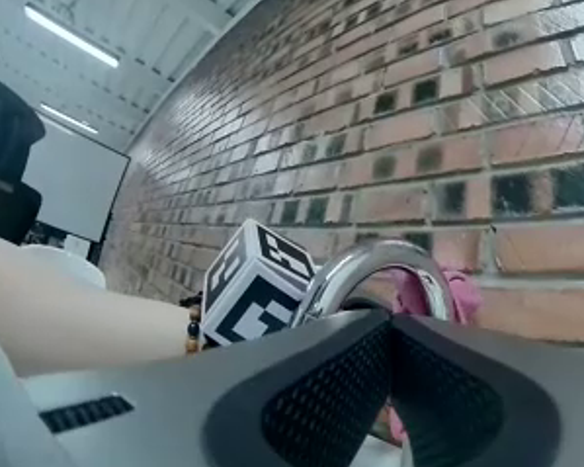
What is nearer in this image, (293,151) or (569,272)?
(569,272)

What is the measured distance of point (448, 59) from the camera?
0.35m

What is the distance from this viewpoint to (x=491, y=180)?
26.9cm

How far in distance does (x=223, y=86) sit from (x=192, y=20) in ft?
5.82

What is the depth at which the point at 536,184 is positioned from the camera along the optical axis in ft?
0.75

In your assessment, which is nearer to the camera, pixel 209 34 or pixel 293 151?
pixel 293 151

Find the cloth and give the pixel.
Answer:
(461,294)

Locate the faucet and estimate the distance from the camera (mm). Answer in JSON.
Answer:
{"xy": [374, 262], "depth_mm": 184}

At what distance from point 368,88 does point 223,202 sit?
0.50m

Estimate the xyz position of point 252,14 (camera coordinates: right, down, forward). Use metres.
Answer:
(-0.306, -1.220, 1.459)

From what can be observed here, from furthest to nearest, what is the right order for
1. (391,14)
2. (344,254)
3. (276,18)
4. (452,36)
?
(276,18)
(391,14)
(452,36)
(344,254)

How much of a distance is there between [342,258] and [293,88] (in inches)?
25.23

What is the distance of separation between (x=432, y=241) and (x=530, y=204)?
0.396 ft

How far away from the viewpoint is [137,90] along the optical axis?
3.86 meters

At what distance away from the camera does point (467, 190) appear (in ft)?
0.96

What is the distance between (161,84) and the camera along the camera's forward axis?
140.05 inches

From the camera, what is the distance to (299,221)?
53.2 cm

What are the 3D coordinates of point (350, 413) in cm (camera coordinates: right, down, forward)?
(1.5, 5.8, 9.0)

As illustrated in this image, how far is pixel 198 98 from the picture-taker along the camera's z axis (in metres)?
1.59
